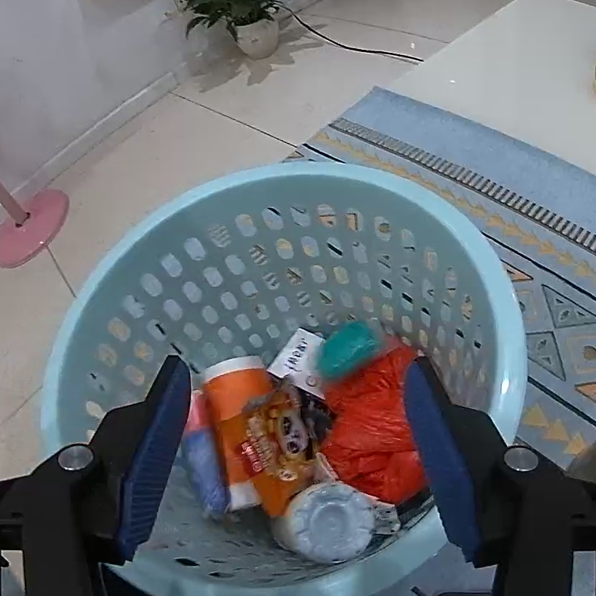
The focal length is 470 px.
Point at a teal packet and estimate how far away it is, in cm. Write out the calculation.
Position in the image: (348, 348)
Endpoints: (317, 368), (378, 328)
Size in pixels = √((378 − 317)² + (368 − 328)²) = 73 px
True size ≈ 5.7 cm
Distance from the camera = focal length × true size / size in pixels = 470 × 5.7 / 73 = 36.7 cm
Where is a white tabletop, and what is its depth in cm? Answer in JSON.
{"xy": [528, 69], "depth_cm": 73.0}
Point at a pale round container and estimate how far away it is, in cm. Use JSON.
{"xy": [324, 520], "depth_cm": 22.6}
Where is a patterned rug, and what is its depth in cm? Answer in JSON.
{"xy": [588, 189], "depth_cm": 53.2}
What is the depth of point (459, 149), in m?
0.64
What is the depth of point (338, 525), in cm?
22.4
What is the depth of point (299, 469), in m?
0.30
